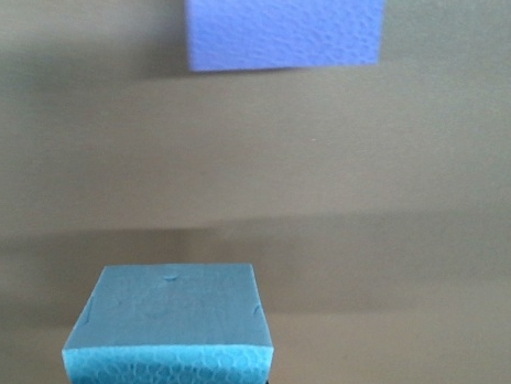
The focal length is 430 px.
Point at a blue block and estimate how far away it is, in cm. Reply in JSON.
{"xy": [259, 14], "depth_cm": 12.8}
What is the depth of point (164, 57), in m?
0.190
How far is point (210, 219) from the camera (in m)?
0.223
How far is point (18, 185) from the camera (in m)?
0.219
